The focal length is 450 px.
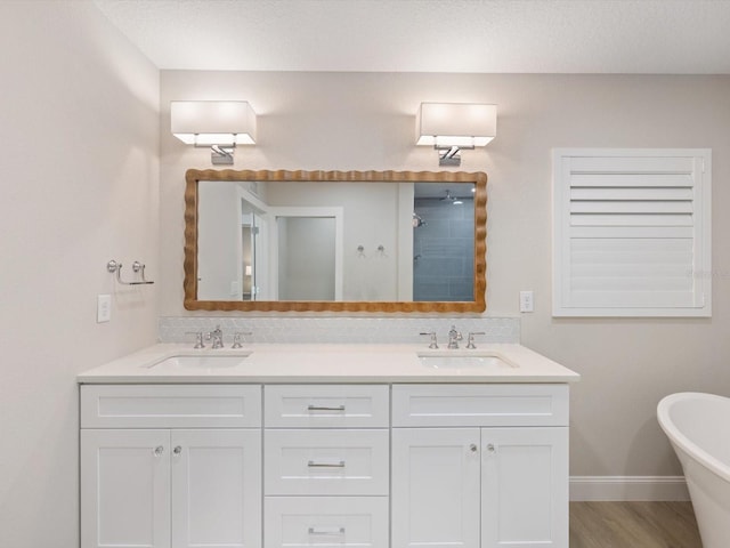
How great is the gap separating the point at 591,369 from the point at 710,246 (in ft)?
3.03

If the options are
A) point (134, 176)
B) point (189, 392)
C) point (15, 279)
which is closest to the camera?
point (15, 279)

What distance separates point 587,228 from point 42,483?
270 cm

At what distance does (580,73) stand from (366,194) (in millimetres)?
1351

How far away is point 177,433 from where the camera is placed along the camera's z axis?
1.79m

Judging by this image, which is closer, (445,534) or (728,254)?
(445,534)

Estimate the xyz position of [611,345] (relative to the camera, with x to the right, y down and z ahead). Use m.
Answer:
(1.37, 0.39, 2.50)

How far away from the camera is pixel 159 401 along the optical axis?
5.88 feet

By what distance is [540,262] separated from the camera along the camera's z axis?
249 cm

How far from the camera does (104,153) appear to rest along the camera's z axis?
194 cm

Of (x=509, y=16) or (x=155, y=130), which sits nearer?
(x=509, y=16)

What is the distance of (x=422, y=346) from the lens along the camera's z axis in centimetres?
243

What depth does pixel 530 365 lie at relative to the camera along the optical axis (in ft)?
6.48

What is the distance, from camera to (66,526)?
1.71m

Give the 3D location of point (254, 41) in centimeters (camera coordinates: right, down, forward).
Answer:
(-53, -111, 216)

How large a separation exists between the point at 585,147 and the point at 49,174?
2509 millimetres

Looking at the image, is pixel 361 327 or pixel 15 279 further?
pixel 361 327

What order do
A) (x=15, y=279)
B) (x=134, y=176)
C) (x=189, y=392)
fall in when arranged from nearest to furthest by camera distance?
1. (x=15, y=279)
2. (x=189, y=392)
3. (x=134, y=176)

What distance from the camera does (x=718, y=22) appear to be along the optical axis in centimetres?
199

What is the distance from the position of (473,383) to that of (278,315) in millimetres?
1153

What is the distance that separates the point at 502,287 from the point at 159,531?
197cm

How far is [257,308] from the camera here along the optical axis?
247 cm

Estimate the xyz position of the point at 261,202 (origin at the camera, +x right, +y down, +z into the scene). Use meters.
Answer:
(-0.57, -0.39, 2.48)
